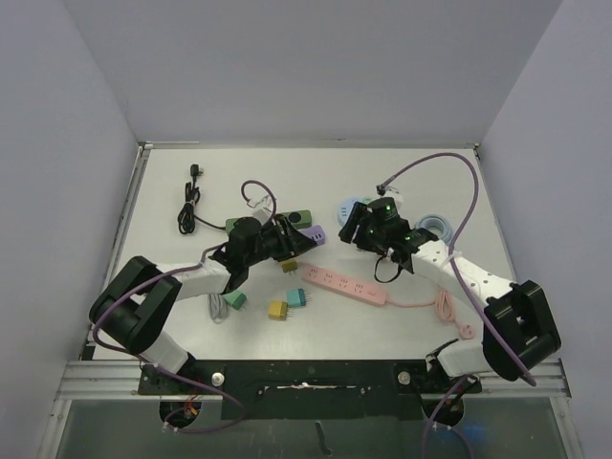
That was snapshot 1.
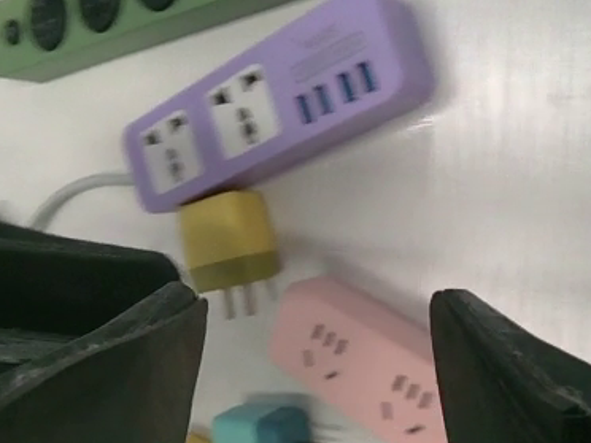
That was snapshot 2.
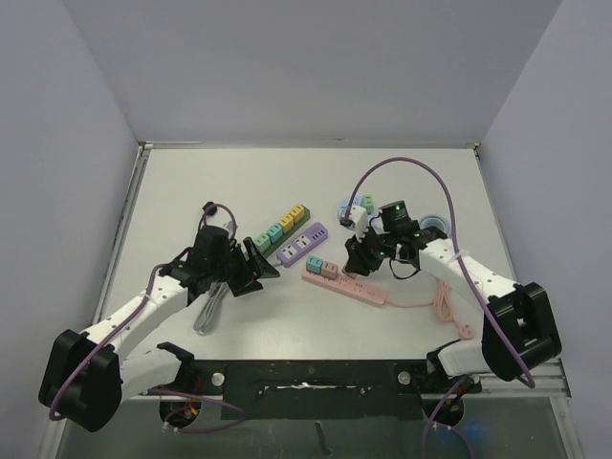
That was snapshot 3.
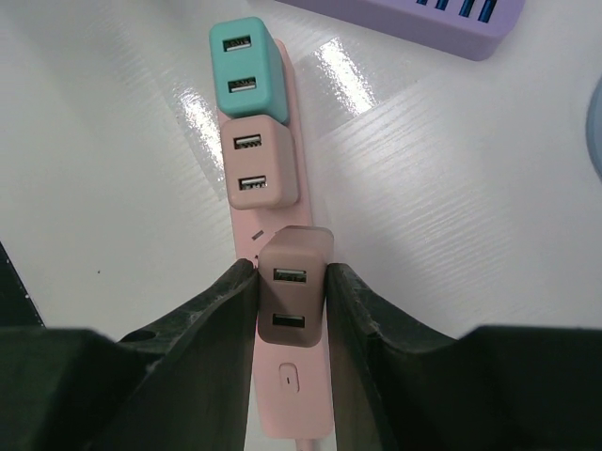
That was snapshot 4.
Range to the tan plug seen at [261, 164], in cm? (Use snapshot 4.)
I'd say 16.0cm.
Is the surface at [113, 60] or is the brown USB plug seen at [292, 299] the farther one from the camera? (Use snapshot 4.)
It would be the surface at [113, 60].
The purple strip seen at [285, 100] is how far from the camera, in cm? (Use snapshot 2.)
Somewhere near 26.6cm.
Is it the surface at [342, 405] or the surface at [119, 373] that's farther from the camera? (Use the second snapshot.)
The surface at [342, 405] is the farther one.
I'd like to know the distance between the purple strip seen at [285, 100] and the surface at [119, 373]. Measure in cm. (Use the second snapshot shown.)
That's roughly 18.7cm.
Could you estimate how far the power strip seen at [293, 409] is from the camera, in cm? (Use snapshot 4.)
21.3cm.
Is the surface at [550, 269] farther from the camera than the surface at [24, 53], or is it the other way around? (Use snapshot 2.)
It would be the surface at [24, 53].
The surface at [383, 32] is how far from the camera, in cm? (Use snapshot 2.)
Roughly 23.6cm from the viewpoint.
